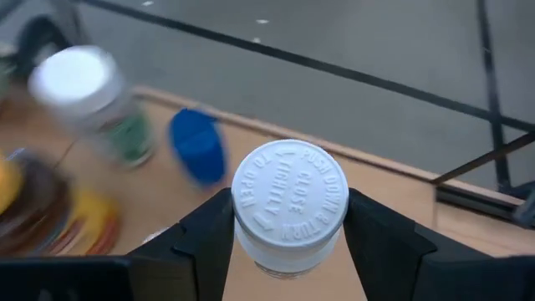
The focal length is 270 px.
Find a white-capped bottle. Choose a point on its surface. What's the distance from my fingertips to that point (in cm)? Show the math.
Where the fingertips would meet: at (292, 198), depth ≈ 10.9 cm
White-capped bottle: at (289, 199), depth ≈ 9.7 cm
Forward = object depth − fingertip depth = 9.7 − 10.9 = -1.2 cm
Right of the fingertips ≈ -0.2 cm
Down from the fingertips ≈ -0.2 cm
Straight-line distance = √(forward² + right² + down²) = √((-1.2)² + (-0.2)² + (-0.2)²) = 1.2 cm
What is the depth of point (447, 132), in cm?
151.3
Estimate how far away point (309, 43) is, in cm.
168.5
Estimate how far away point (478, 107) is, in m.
1.619
